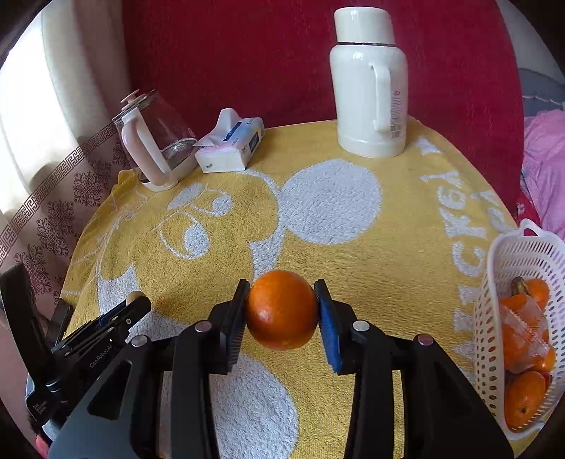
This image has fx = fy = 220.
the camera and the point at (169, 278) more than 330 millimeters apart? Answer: No
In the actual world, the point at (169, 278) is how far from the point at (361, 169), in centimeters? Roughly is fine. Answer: 30 centimeters
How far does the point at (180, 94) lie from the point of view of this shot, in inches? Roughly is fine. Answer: 27 inches
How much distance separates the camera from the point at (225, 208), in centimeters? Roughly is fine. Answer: 29 centimeters
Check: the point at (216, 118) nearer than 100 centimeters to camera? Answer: Yes
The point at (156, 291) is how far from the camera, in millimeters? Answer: 232 millimeters
